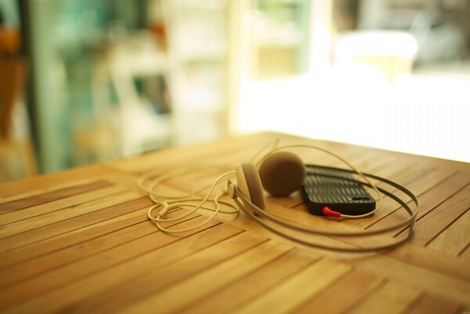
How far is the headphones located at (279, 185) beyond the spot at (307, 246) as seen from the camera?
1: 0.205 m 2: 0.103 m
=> 2
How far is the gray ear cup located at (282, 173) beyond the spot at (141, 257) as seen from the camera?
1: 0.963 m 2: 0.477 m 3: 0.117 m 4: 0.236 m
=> 3
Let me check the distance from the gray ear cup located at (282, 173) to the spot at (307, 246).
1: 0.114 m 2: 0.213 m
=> 1
